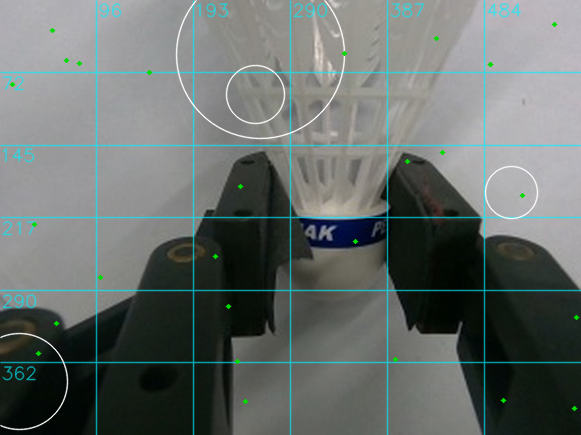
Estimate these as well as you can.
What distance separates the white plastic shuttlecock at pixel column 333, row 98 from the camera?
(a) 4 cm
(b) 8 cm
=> b
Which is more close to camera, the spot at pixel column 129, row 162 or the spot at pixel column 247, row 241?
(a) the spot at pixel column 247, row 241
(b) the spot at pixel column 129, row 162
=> a
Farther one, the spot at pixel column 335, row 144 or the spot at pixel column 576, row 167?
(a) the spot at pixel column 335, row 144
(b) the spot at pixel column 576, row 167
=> b
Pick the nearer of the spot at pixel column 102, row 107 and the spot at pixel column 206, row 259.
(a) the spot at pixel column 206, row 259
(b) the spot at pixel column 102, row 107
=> a
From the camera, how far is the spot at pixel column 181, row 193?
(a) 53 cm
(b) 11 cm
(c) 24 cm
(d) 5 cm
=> b
